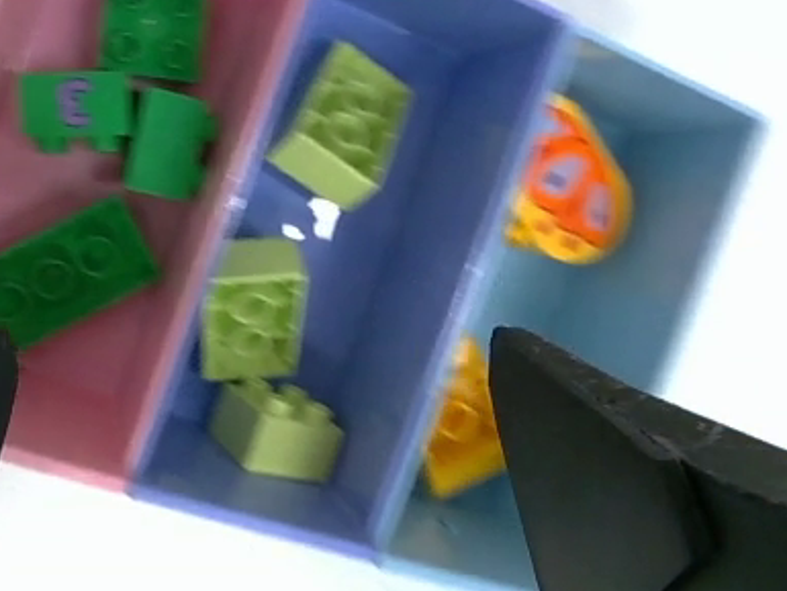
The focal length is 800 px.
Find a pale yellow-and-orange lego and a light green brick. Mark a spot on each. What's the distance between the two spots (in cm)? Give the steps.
Pale yellow-and-orange lego: at (573, 205), depth ~ 27.2 cm
Light green brick: at (338, 150), depth ~ 25.7 cm
Difference across the image ~ 8.3 cm
Depth difference = 27.2 - 25.7 = 1.5 cm
Straight-line distance = sqrt(difference across the image**2 + depth difference**2) = sqrt(8.3**2 + 1.5**2) = 8.4 cm
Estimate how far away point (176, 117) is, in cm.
24.2
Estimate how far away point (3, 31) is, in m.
0.219
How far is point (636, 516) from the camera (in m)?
0.089
